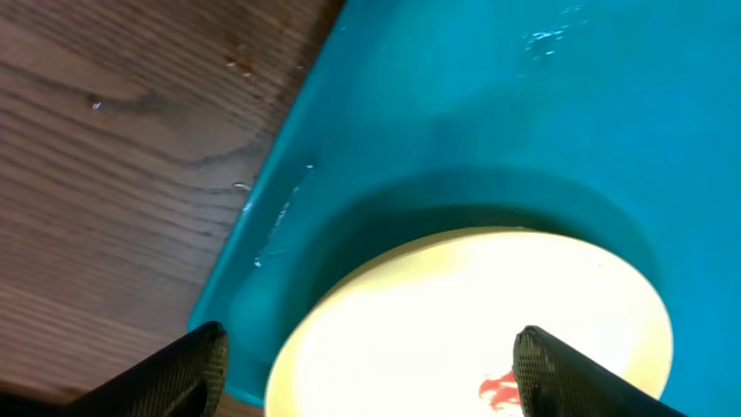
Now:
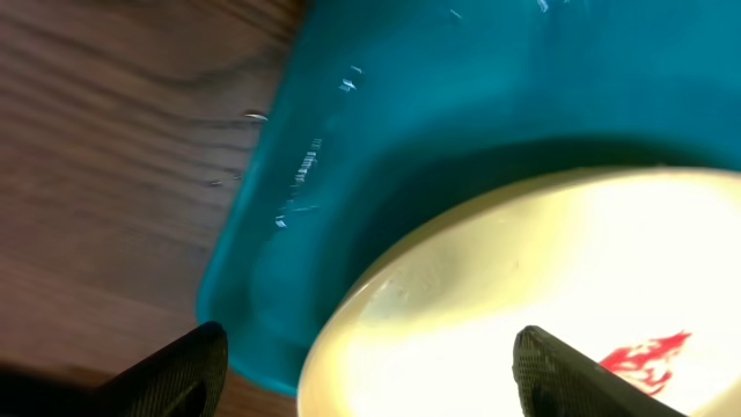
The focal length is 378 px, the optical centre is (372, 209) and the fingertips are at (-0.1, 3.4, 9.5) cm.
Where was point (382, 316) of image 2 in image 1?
[332, 337]
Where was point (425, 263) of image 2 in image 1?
[365, 291]
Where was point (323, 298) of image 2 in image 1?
[287, 323]
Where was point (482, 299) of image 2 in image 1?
[401, 326]
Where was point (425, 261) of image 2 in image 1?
[366, 289]
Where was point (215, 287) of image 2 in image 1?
[204, 313]
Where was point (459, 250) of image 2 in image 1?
[388, 285]
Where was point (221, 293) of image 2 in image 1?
[208, 318]
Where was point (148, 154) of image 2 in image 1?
[159, 211]
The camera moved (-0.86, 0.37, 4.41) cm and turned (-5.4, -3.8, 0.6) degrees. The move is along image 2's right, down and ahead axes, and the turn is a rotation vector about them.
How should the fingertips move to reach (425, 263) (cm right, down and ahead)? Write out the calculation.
Same point in image 1: (365, 291)
Lens distortion: small
Without the rotation = (365, 291) rotated by (5.4, 3.8, -0.6) degrees = (391, 254)
Shift in x = 391 - 425 = -34 px
Pixels from centre = 391 - 372 = 19 px
Depth = (focal length · move right - pixels from centre · move ahead) / shift = (378 · (-0.86) - 19 · 4.41) / (-34) = (-325.08 - 83.79) / (-34) = -408.87 / (-34) = 12.0 cm
Right of the camera = (x - centre x) · depth / focal length = (425 - 372) · 12.0 / 378 = 1.7 cm
Down from the camera = (y - centre y) · depth / focal length = (263 - 209) · 12.0 / 378 = 1.7 cm
From the fingertips = (right, down, depth) - fingertips = (1.7, 1.7, 12.0) - (-0.1, 3.4, 9.5) = (1.8, -1.7, 2.5) cm
Would the fingertips close on that exact spot? no
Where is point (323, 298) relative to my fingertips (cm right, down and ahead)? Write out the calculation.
Same point in image 1: (287, 323)
Lens distortion: small
Without the rotation = (287, 323) rotated by (5.4, 3.8, -0.6) degrees = (316, 285)
Shift in y = 285 - 298 = -13 px
Pixels from centre = 285 - 209 = 76 px
Depth = (focal length · move down - pixels from centre · move ahead) / shift = (378 · 0.37 - 76 · 4.41) / (-13) = (139.86 - 335.16) / (-13) = -195.3 / (-13) = 15.0 cm
Right of the camera = (x - centre x) · depth / focal length = (323 - 372) · 15.0 / 378 = -1.9 cm
Down from the camera = (y - centre y) · depth / focal length = (298 - 209) · 15.0 / 378 = 3.5 cm
From the fingertips = (right, down, depth) - fingertips = (-1.9, 3.5, 15.0) - (-0.1, 3.4, 9.5) = (-1.8, 0.1, 5.5) cm
Would the fingertips close on that exact spot? no
